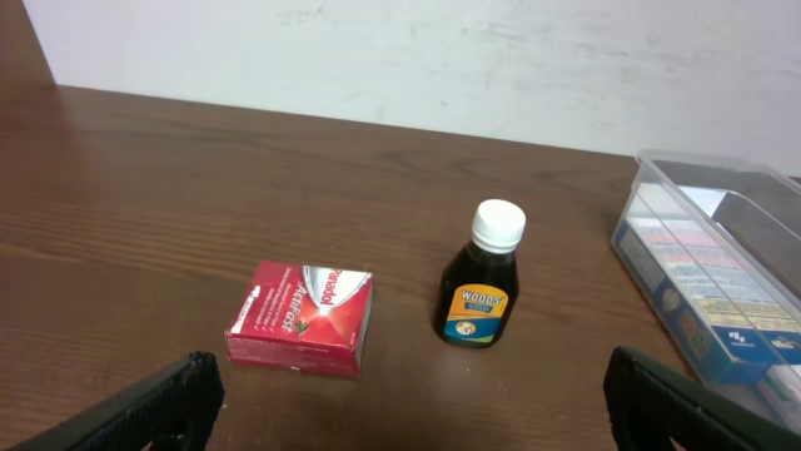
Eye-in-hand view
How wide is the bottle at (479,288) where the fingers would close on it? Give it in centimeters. approximately 4.6cm
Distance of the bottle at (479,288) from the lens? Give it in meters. approximately 0.262m
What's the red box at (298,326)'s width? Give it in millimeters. approximately 83mm
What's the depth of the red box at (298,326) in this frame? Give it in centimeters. approximately 26.1cm
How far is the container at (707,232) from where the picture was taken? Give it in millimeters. approximately 303mm
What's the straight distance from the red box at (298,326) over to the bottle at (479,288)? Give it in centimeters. approximately 11.9cm
